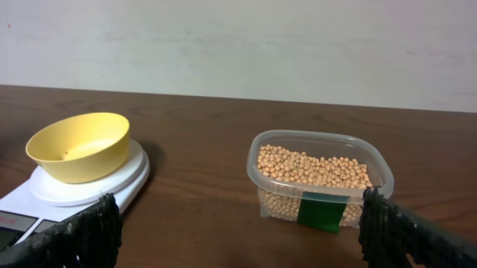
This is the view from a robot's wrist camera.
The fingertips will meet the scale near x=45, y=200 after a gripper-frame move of 22.5 cm left, 11.9 cm down and 15.0 cm forward.
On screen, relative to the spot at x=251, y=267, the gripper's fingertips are higher.
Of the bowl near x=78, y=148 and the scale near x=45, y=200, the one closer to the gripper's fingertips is the scale.
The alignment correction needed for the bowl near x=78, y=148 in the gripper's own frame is 22.9 cm left and 9.3 cm down.
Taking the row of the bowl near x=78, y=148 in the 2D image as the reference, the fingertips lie below it.
